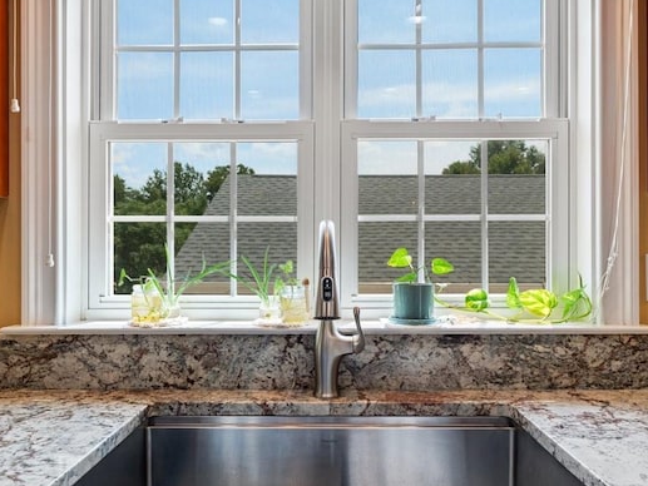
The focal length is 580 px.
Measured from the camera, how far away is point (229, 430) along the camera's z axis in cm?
128

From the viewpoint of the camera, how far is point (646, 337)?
1381 mm

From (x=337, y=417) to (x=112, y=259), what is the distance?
801mm

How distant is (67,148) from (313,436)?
3.18 ft

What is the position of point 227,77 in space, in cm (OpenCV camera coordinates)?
(-27, -47, 163)

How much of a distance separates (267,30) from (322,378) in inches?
38.4

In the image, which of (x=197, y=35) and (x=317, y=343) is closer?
(x=317, y=343)

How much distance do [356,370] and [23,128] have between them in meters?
1.03

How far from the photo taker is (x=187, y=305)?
1.59m

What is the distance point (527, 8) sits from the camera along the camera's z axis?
5.32 feet

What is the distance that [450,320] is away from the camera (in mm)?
1485

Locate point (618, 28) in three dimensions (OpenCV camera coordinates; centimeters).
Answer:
(74, -54, 143)

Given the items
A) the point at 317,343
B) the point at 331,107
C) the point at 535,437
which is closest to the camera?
the point at 535,437

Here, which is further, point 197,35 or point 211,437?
point 197,35

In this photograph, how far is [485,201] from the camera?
5.27ft

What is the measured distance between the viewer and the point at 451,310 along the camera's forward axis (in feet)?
5.15

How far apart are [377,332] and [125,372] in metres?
0.62

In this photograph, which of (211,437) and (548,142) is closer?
(211,437)

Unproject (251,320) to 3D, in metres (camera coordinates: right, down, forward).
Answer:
(-0.20, 0.21, 1.58)

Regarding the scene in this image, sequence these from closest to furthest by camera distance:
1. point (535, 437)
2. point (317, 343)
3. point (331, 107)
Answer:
1. point (535, 437)
2. point (317, 343)
3. point (331, 107)

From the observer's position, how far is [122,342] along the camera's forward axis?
141 cm

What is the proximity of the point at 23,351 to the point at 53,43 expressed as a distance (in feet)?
2.54

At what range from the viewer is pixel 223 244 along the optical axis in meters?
1.62
